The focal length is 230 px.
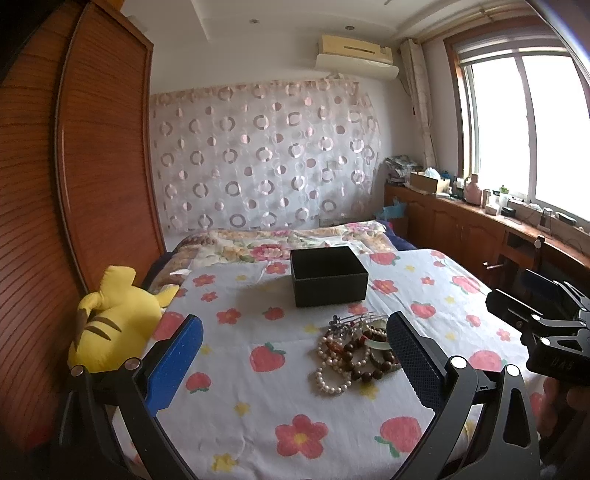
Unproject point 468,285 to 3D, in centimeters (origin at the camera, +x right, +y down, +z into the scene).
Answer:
(39.0, 7.7, 39.5)

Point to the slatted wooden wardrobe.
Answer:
(92, 165)

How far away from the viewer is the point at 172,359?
0.073m

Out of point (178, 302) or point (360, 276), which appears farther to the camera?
point (178, 302)

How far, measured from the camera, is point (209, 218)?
2134 mm

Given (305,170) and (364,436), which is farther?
(305,170)

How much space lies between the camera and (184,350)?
85 mm

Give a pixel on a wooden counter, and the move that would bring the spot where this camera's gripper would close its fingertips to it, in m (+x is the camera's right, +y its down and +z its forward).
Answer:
[479,221], offset (1.214, -0.229, 0.992)

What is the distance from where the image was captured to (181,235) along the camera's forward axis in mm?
2135

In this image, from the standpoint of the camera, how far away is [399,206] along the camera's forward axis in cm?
192.7

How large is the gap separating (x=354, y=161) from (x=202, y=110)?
5.193ft

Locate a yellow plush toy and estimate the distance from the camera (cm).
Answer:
(114,316), 46.5 cm

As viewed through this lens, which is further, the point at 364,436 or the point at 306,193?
the point at 306,193

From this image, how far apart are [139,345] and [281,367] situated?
0.462 metres

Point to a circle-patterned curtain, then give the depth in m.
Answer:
(265,154), 1.995 m

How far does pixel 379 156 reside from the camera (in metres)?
2.139

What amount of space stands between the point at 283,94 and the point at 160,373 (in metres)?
2.303

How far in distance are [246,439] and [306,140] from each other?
2217 millimetres

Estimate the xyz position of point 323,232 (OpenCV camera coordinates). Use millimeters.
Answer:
(191, -129, 1522)

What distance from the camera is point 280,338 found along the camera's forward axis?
31.9 cm

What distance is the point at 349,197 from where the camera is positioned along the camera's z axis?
2252 mm

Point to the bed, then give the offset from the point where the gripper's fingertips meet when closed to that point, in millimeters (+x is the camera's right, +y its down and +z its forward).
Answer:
(257, 405), offset (-42, 141, 82)
